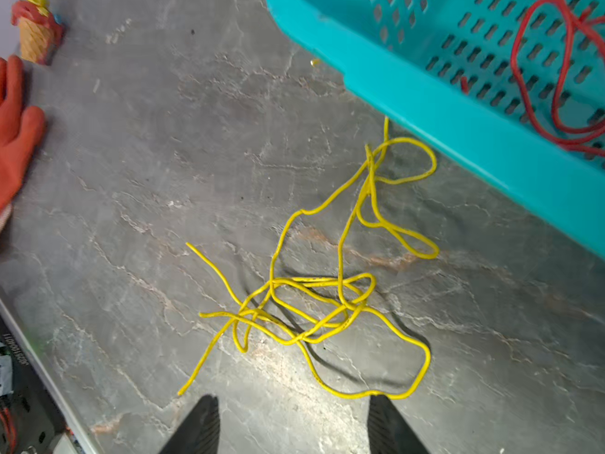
> If the goal is to get the orange glove at 4,130 farther from the photo's vertical midline, should I tap its right or left side?
right
> Assuming grippers parked at each side edge of the image and the closer one picks things up, will the left gripper pick up the teal basket at 409,31?
no
> Suppose the planner mirrors the frame horizontally. Which side, left or right, holds the orange glove at 4,130?
right
